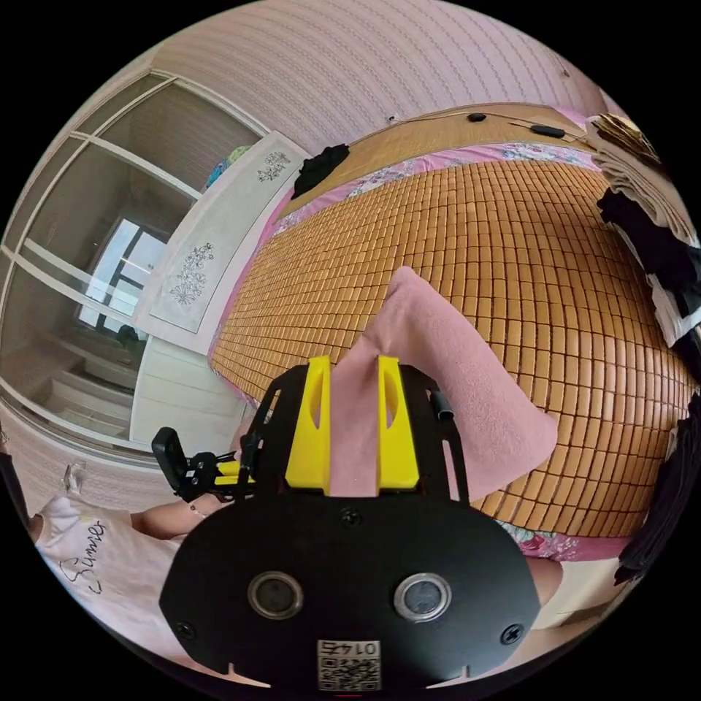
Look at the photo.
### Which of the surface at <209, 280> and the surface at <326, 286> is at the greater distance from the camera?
The surface at <209, 280> is farther.

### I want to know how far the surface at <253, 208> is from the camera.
Its depth is about 41.3 inches.

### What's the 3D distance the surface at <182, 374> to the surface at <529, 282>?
~62.4 inches

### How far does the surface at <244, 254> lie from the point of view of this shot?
43.4 inches.

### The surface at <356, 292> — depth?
About 17.6 inches from the camera.

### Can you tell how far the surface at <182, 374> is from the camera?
It's about 40.5 inches away.

